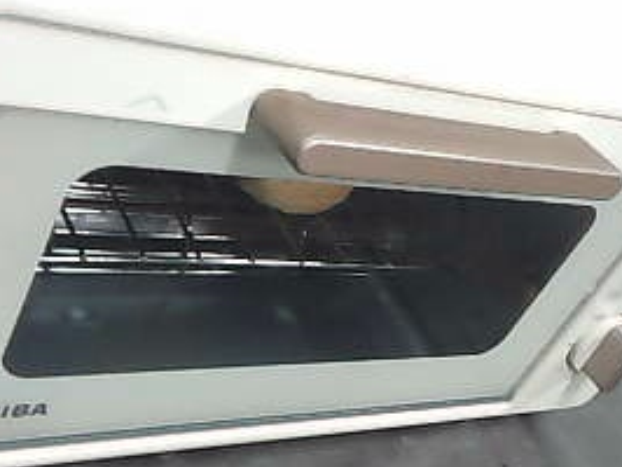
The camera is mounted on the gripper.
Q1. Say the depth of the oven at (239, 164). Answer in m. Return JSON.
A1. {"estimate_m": 0.309}

